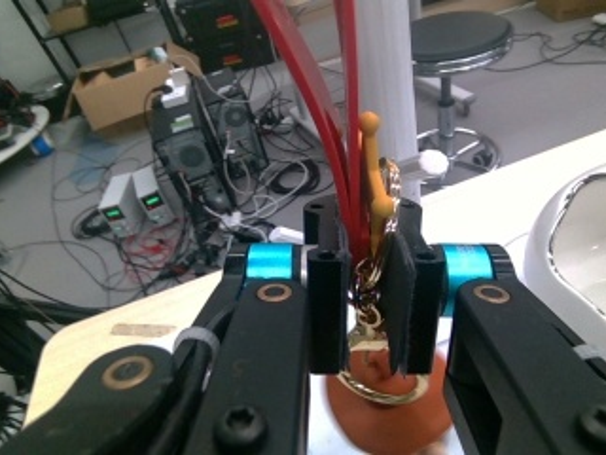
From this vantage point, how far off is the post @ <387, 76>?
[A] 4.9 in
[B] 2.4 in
A
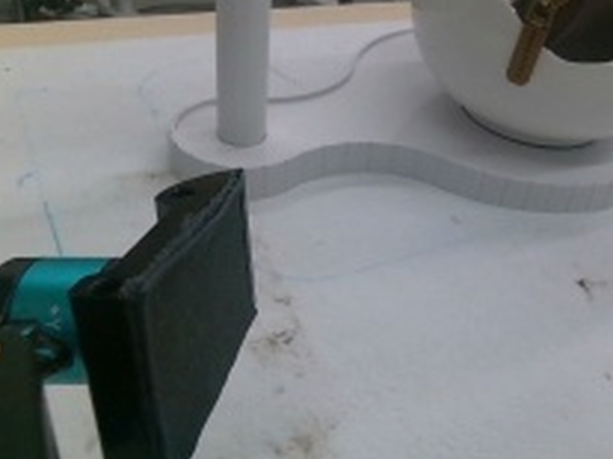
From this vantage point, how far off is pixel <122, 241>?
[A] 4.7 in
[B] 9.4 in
B
